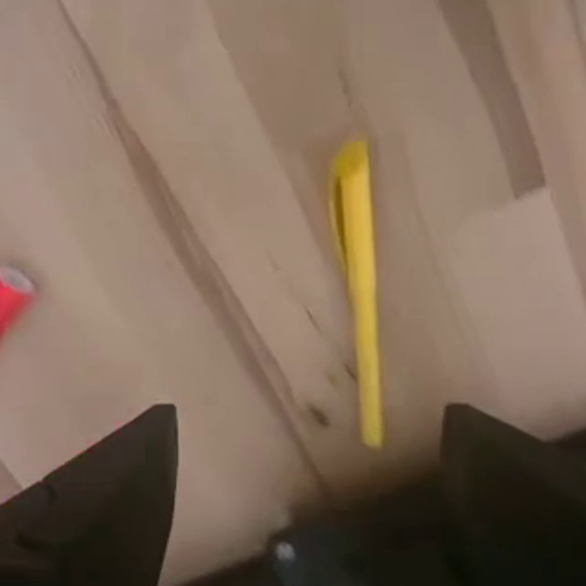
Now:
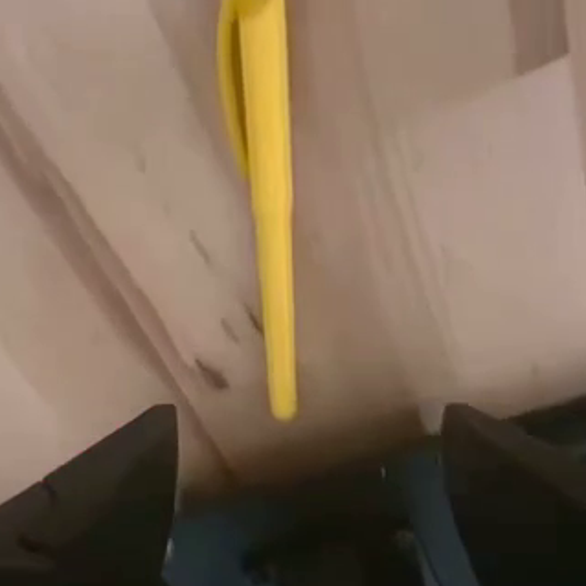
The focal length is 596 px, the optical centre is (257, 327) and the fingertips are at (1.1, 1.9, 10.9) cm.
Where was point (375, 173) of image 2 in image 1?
[431, 268]
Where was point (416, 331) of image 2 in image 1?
[468, 377]
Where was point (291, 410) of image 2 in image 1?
[378, 439]
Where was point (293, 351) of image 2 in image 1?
[379, 394]
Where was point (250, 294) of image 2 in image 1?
[347, 353]
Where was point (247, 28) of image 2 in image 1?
[346, 182]
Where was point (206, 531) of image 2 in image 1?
[318, 536]
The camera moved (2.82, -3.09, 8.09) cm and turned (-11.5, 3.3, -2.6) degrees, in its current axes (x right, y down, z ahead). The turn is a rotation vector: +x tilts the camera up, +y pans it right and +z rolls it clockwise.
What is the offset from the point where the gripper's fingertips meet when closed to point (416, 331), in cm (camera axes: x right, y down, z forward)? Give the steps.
Same point in image 1: (468, 377)
Lens distortion: small
With the camera's turn undone = (468, 377) rotated by (11.5, -3.3, 2.6) degrees = (431, 266)
Parallax in y = 266 - 331 = -65 px
Pixels from centre = 266 - 327 = -61 px
Depth = (focal length · move down - pixels from centre · move ahead) / parallax = (596 · (-3.09) - (-61) · 8.09) / (-65) = (-1841.64 - (-493.49)) / (-65) = -1348.15 / (-65) = 20.7 cm
Right of the camera = (x - centre x) · depth / focal length = (416 - 257) · 20.7 / 596 = 5.5 cm
Down from the camera = (y - centre y) · depth / focal length = (331 - 327) · 20.7 / 596 = 0.1 cm
Offset = (right, down, depth) - fingertips = (5.5, 0.1, 20.7) - (1.1, 1.9, 10.9) = (4.4, -1.8, 9.8) cm
Would closing now pinch that exact spot? no
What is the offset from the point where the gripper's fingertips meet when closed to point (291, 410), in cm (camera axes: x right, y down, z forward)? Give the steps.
Same point in image 1: (378, 439)
Lens distortion: small
With the camera's turn undone = (378, 439) rotated by (11.5, -3.3, 2.6) degrees = (338, 322)
Parallax in y = 322 - 410 = -88 px
Pixels from centre = 322 - 327 = -5 px
Depth = (focal length · move down - pixels from centre · move ahead) / parallax = (596 · (-3.09) - (-5) · 8.09) / (-88) = (-1841.64 - (-40.45)) / (-88) = -1801.19 / (-88) = 20.5 cm
Right of the camera = (x - centre x) · depth / focal length = (291 - 257) · 20.5 / 596 = 1.2 cm
Down from the camera = (y - centre y) · depth / focal length = (410 - 327) · 20.5 / 596 = 2.9 cm
Offset = (right, down, depth) - fingertips = (1.2, 2.9, 20.5) - (1.1, 1.9, 10.9) = (0.1, 1.0, 9.6) cm
Would closing now pinch that exact spot? no
